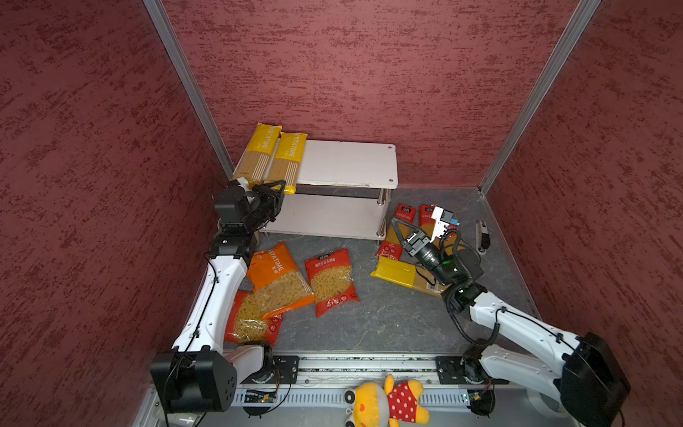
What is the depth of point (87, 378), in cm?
55.5
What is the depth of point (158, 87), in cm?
75.6
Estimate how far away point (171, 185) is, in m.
0.810
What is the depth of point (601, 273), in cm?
69.0
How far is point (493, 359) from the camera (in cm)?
61.2
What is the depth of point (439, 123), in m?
1.002
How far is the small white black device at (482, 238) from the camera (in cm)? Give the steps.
Edges: (482, 220), (482, 256)
Real span ≈ 14.6 cm
Span in the image = 256 - 220 = 36 px
Focal length ≈ 260 px
Depth = focal length × real span / span in the image = 260 × 14.6 / 36 = 105.4 cm
